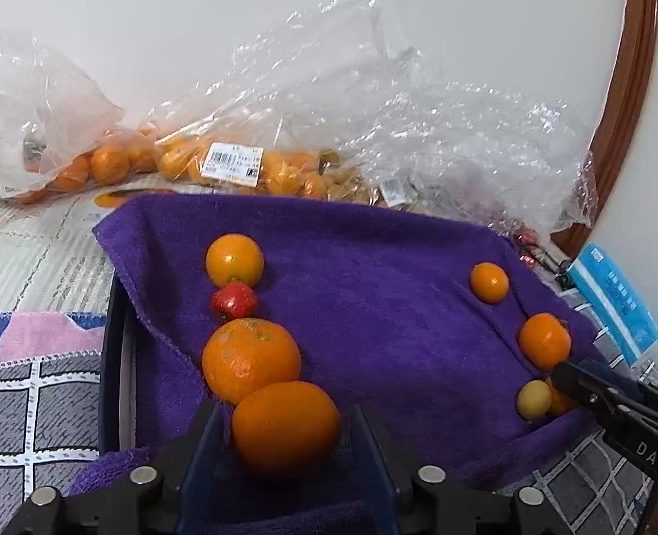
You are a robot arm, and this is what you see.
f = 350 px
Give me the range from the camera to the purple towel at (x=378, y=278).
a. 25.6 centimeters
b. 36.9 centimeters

a

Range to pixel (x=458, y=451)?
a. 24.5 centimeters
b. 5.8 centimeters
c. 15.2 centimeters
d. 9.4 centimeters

c

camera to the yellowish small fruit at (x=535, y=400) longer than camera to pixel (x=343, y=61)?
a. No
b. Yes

a

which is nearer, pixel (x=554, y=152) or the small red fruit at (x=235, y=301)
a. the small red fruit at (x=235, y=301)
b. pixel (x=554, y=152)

a

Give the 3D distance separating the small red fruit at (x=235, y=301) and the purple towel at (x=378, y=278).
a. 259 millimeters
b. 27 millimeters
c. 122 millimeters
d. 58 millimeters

c

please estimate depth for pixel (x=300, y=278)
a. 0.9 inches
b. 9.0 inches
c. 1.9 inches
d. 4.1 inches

b

